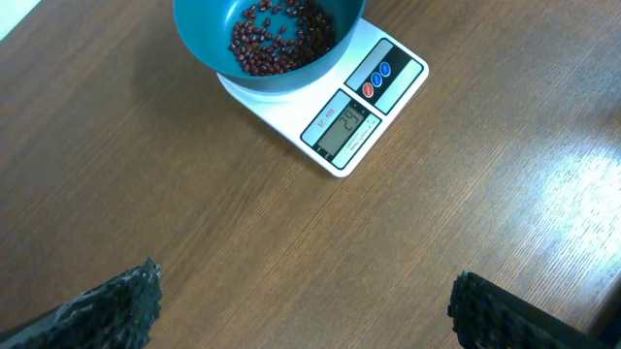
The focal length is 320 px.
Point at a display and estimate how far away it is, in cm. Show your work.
Location: (350, 119)
Endpoints: (325, 149), (356, 111)
Size in the image = sqrt((356 - 325)^2 + (149 - 111)^2) = 49 px
Physical size ≈ 5.1 cm
Depth = focal length * physical size / size in the image = 320 * 5.1 / 49 = 33.3 cm
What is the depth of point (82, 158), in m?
0.371
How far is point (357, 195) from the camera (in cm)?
32.3
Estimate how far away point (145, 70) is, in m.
0.386
